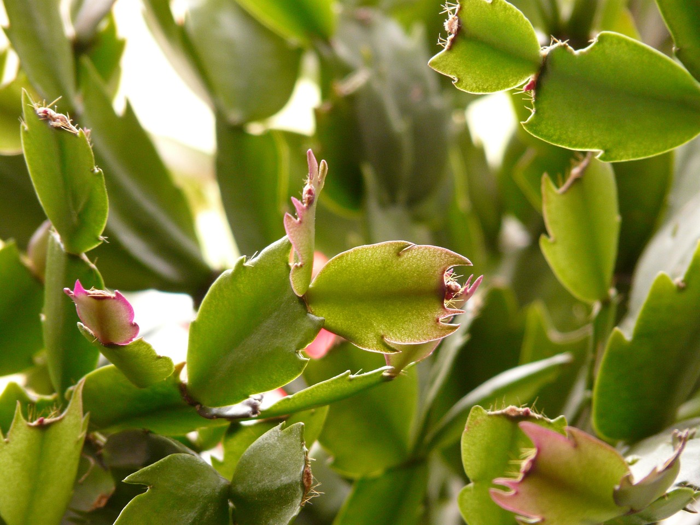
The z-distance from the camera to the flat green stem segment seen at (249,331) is 0.204 m.
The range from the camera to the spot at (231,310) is 0.204 m.
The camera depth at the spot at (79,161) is 0.208 m.
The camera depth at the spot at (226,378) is 0.206 m.
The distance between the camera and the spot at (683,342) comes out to 0.228 m.
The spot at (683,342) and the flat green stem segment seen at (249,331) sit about 0.104 m from each other.
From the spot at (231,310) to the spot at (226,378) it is 0.015 m.
